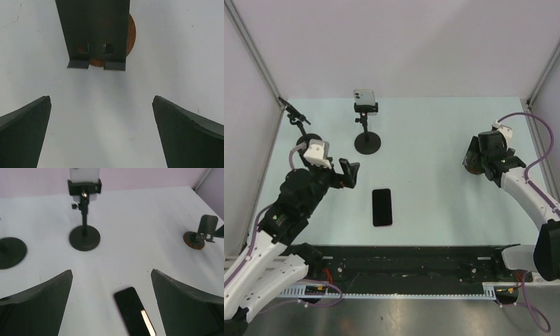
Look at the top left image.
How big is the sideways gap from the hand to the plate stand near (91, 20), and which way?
left 9 mm
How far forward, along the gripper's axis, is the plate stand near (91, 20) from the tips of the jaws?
around 67 mm
